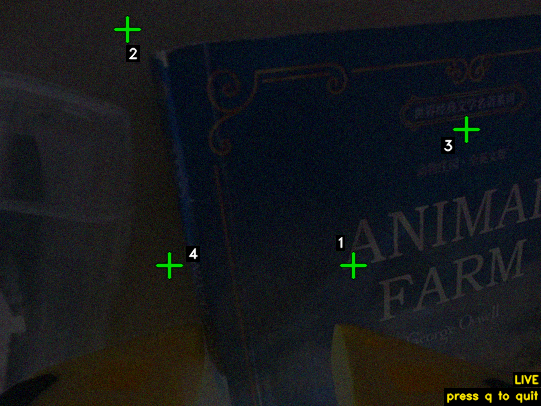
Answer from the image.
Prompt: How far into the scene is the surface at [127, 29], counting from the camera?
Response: 3.1in.

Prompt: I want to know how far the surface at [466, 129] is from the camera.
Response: 3.7in.

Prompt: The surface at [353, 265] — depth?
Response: 3.7in.

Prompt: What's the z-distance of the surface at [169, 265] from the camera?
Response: 3.7in.

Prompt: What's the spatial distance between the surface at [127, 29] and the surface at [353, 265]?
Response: 3.1in.

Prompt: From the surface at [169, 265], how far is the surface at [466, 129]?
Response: 3.4in.

